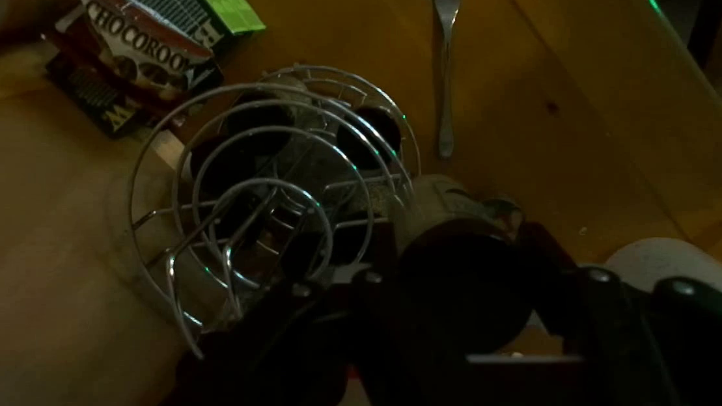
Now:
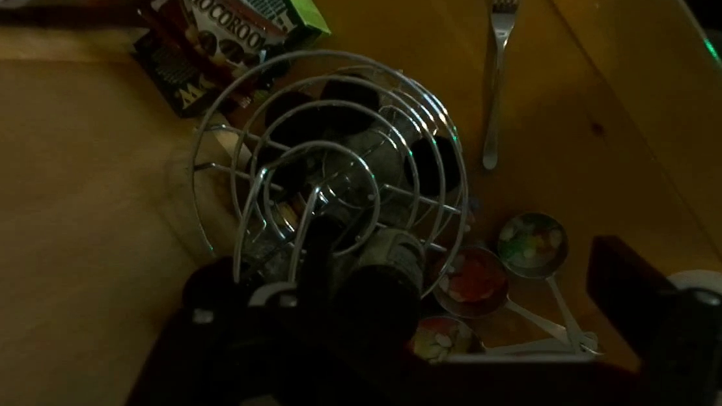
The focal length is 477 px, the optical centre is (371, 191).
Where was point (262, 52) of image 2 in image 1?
[189, 72]
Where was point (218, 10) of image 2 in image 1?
[131, 33]
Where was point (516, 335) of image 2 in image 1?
hidden
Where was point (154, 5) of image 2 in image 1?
[59, 27]
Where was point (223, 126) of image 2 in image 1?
[162, 136]
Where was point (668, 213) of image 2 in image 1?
[624, 185]
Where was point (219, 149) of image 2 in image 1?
[162, 165]
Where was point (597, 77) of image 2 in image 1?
[548, 55]
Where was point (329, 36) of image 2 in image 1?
[264, 31]
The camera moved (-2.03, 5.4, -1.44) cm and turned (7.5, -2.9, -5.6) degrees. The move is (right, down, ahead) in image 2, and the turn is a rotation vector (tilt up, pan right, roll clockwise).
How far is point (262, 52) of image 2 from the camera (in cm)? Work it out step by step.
Same point in image 1: (189, 72)
Lens distortion: small
With the camera's turn undone = (189, 72) rotated by (-7.5, 2.9, 5.6) degrees = (229, 123)
Disparity in y = 123 − 52 = 71 px
Pixels from centre = 123 − 191 = -68 px
Depth = (focal length × move down − pixels from centre × move ahead) / disparity = (477 × 5.4 − (-68) × (-1.44)) / 71 = (2575.8 − 97.92) / 71 = 2477.88 / 71 = 34.9 cm
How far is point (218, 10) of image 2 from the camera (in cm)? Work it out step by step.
Same point in image 1: (131, 33)
Lens distortion: small
With the camera's turn undone = (131, 33) rotated by (-7.5, 2.9, 5.6) degrees = (181, 82)
Disparity in y = 82 − 10 = 72 px
Pixels from centre = 82 − 191 = -109 px
Depth = (focal length × move down − pixels from centre × move ahead) / disparity = (477 × 5.4 − (-109) × (-1.44)) / 72 = (2575.8 − 156.96) / 72 = 2418.84 / 72 = 33.6 cm
